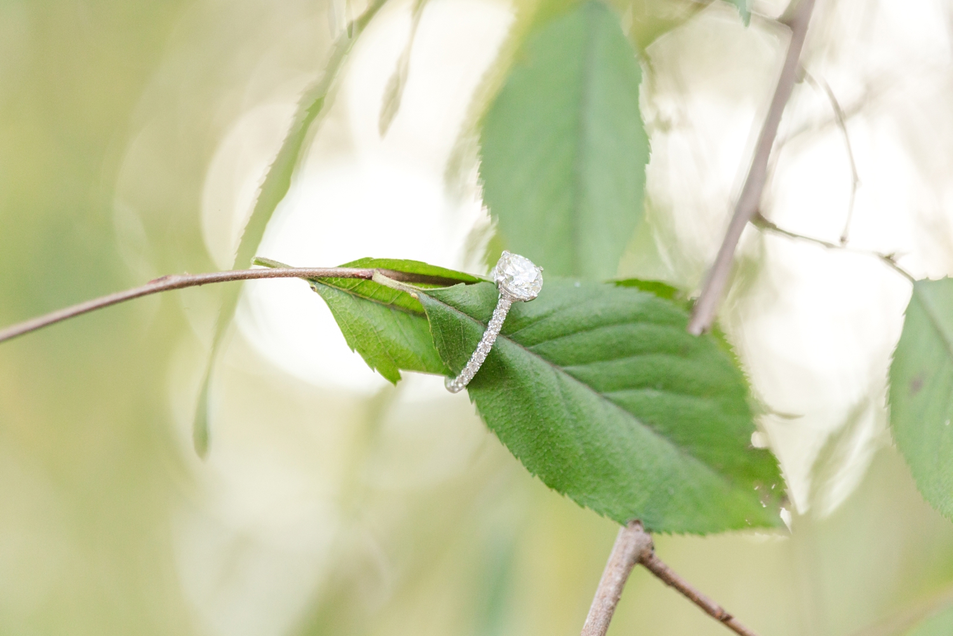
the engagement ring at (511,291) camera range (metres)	0.12
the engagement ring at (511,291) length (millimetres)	23
